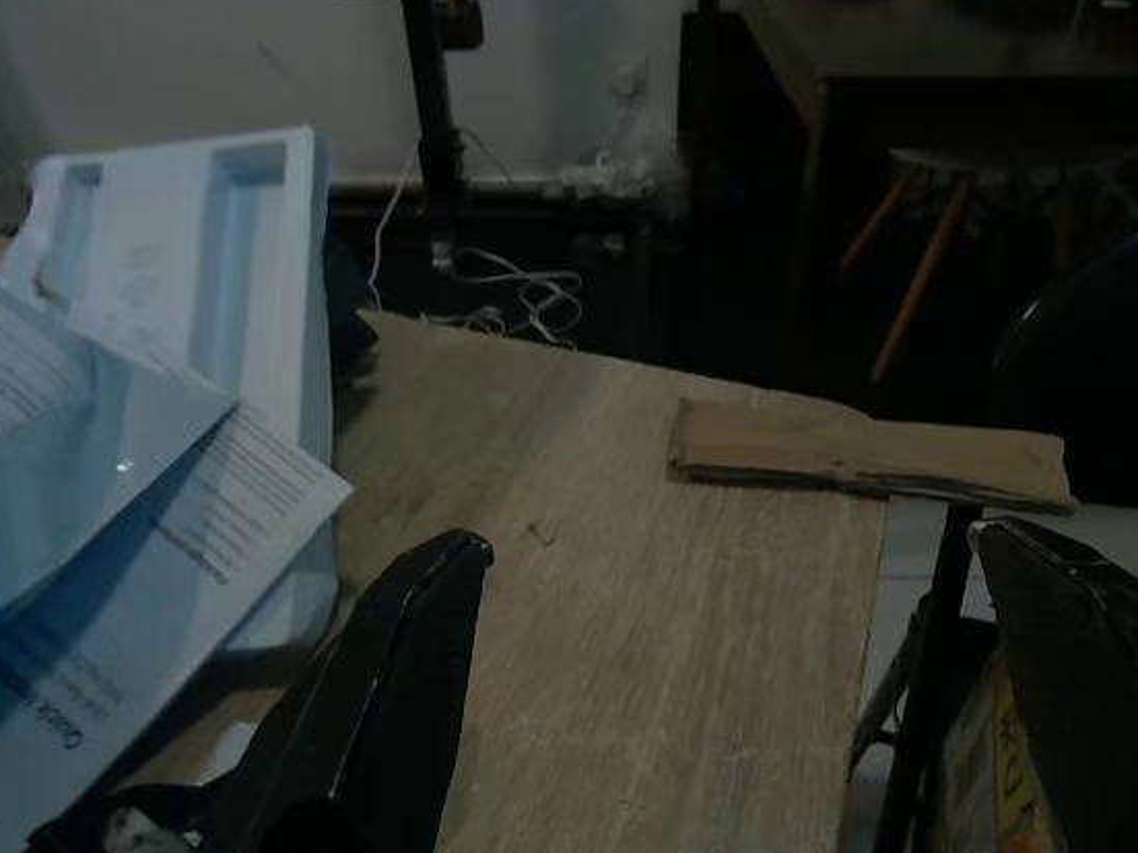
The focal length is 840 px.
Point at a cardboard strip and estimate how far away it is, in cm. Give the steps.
Pixel: (868, 454)
Edges: (671, 436), (1065, 472)
Size in the image = √((1065 - 671)² + (472 - 436)²) = 396 px
Physical size ≈ 14.5 cm
Distance from the camera = focal length × physical size / size in the image = 840 × 14.5 / 396 = 30.8 cm
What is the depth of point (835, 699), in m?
0.246
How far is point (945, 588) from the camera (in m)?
0.575
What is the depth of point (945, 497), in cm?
30.4
